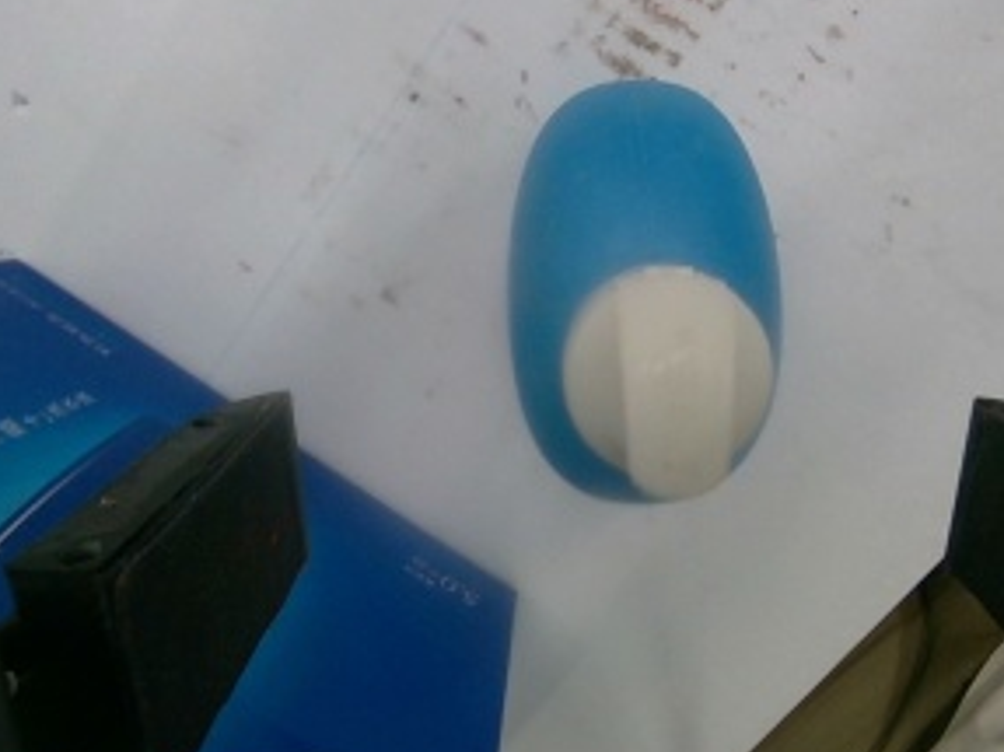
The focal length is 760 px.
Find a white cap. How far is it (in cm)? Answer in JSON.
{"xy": [669, 365], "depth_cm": 11.1}
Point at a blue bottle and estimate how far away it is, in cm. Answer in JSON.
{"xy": [645, 278], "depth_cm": 11.9}
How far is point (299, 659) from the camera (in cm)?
21.5
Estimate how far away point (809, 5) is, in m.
0.28
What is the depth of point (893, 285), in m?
0.31
